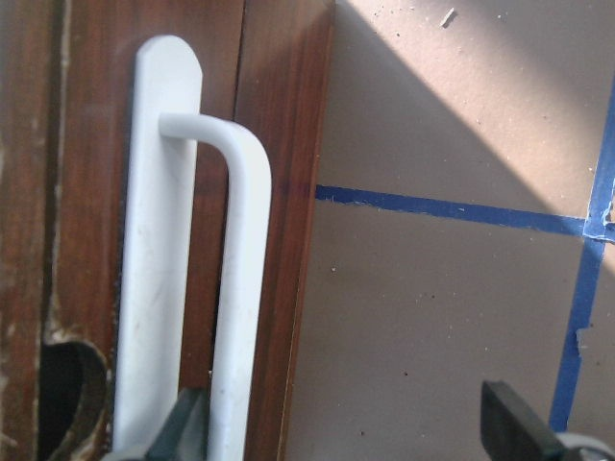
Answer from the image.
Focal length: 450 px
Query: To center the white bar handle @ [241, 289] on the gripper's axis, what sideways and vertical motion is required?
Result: left 1.2 in, then up 1.8 in
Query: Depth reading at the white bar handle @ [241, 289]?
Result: about 4.8 in
